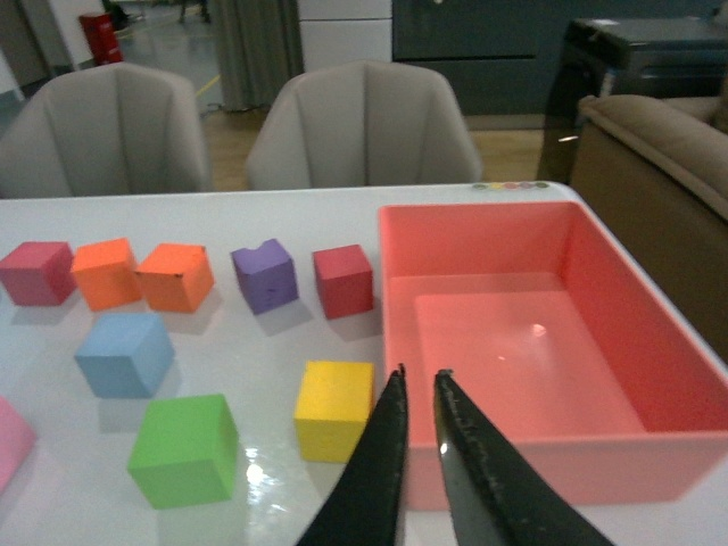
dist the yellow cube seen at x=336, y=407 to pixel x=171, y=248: 12.8 inches.
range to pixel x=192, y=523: 14.1 inches.
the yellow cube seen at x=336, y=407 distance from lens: 14.3 inches.
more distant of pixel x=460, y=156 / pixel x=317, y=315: Pixel x=460, y=156.
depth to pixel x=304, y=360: 19.5 inches.
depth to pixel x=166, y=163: 37.8 inches.
